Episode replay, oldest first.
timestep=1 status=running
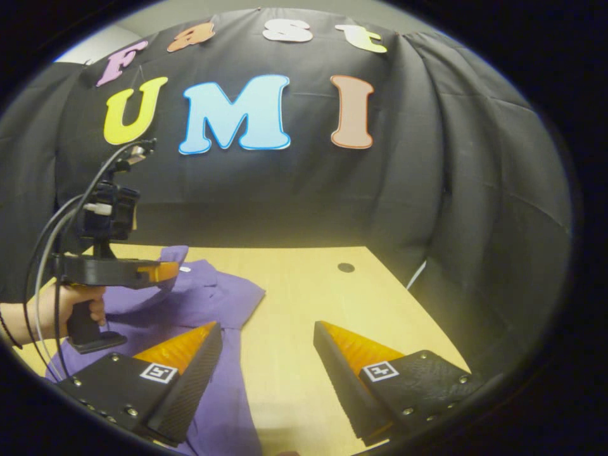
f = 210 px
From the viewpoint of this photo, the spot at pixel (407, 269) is 743 mm away.
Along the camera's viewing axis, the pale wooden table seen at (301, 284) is 459 mm out.
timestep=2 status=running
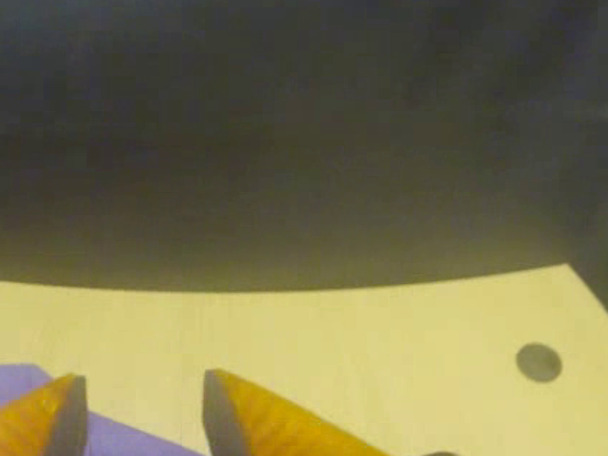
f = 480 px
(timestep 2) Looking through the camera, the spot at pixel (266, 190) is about 349 mm away.
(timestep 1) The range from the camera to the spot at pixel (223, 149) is 533 mm.
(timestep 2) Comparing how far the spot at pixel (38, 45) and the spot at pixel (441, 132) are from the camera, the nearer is the spot at pixel (38, 45).
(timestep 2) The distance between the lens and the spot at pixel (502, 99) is 337 mm.
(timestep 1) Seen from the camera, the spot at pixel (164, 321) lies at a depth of 265 mm.
